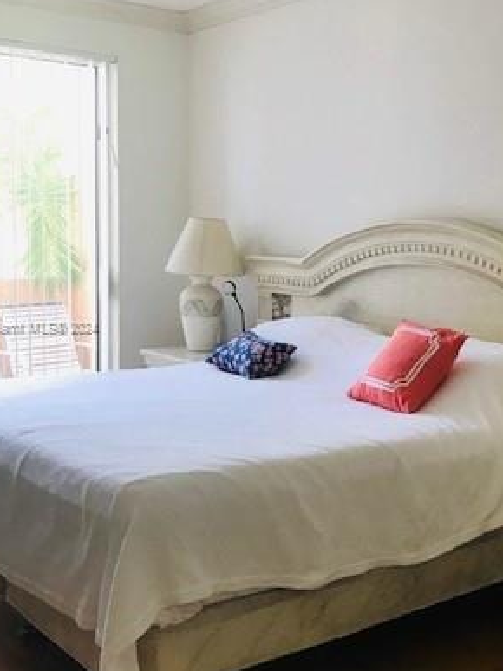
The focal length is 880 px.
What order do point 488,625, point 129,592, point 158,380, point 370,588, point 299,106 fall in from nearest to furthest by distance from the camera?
point 129,592 < point 370,588 < point 488,625 < point 158,380 < point 299,106

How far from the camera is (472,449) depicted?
2.62 meters

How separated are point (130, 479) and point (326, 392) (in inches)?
50.0

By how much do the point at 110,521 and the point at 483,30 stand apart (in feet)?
8.15

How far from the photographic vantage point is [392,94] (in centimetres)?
384

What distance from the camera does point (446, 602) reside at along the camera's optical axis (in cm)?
303

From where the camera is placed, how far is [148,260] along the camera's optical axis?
5138mm

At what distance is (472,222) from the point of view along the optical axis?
3.48m

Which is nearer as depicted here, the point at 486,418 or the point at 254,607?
the point at 254,607

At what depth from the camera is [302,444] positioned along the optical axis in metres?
2.43

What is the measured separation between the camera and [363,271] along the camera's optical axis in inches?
155

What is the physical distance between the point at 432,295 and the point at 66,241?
223 cm

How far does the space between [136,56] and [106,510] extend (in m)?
3.53

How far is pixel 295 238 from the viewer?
448cm

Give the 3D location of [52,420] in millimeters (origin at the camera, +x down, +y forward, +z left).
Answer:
(258, 2718, 601)

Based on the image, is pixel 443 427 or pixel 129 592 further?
pixel 443 427

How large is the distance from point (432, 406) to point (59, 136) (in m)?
2.90

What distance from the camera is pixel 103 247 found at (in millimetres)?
5029

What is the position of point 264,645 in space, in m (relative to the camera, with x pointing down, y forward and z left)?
(0.79, 2.24, -0.03)

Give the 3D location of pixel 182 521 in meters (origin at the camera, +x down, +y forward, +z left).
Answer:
(0.43, 2.06, 0.16)

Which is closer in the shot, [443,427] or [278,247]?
[443,427]

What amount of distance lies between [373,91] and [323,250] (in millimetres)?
760

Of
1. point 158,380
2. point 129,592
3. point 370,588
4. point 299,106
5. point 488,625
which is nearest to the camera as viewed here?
point 129,592
